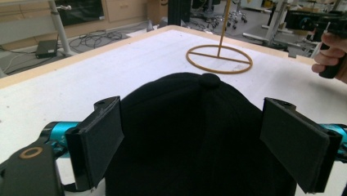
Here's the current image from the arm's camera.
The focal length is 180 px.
> Compared to pixel (335,34), how much farther from the lens is pixel (320,99)? No need to be exact.
Around 5 centimetres.
> Compared to pixel (33,114), how much farther from the lens is pixel (229,25)? No need to be exact.
Around 281 centimetres.
> Compared to pixel (33,30), how much farther from the lens is pixel (115,33)? No need to be exact.
Around 99 centimetres.
> Compute the depth of pixel (316,86) in camera coordinates. No need to be exact.
Around 35 centimetres.
> Measure pixel (229,25) to pixel (320,99), straight line. No need to be exact.
Around 311 centimetres.
